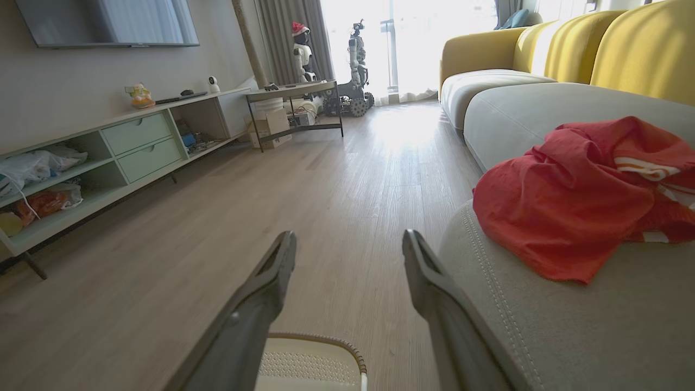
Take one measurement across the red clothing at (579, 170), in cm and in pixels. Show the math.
Physical size ≈ 14.3 cm
Opposite edges: (561, 125), (613, 251)
Size in pixels = √((613 - 561)² + (251 - 125)²) = 136 px
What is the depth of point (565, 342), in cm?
22.6
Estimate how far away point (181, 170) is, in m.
2.261
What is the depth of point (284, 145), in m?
2.499
